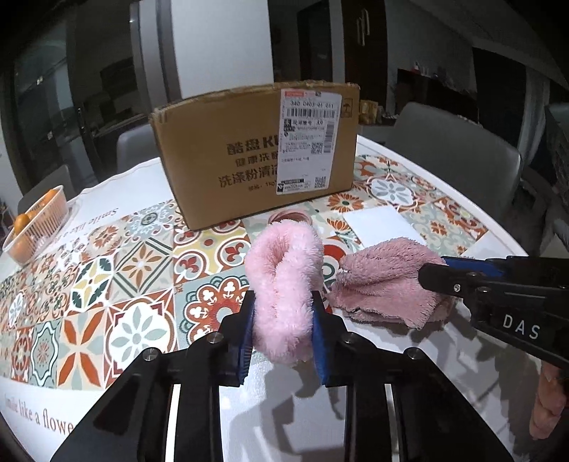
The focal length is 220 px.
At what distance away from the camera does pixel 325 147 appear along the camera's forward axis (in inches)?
9.40

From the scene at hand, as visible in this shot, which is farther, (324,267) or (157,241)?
(157,241)

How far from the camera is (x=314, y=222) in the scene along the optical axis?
0.829 feet

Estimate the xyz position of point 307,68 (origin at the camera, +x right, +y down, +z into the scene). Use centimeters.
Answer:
(37.6, -256.7, 248.2)

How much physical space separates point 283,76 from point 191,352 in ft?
12.89

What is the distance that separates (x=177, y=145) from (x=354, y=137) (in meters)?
0.21

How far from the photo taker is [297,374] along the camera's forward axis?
0.13 meters

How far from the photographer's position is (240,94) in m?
0.17

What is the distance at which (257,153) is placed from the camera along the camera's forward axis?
0.708ft

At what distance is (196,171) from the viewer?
0.20 m

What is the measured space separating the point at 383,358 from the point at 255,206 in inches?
8.81

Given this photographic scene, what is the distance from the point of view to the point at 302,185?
0.26m

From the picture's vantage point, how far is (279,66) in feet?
9.07

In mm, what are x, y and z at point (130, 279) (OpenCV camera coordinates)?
(-173, 43, 204)

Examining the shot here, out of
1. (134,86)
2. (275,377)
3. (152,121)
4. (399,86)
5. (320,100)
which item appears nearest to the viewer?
(275,377)

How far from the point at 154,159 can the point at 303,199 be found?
462 mm

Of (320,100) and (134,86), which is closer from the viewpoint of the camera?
(320,100)

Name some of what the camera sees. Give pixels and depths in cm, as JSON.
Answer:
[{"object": "fluffy pink headband", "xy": [284, 288], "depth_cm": 10.7}, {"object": "table", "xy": [398, 340], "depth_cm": 14.2}]
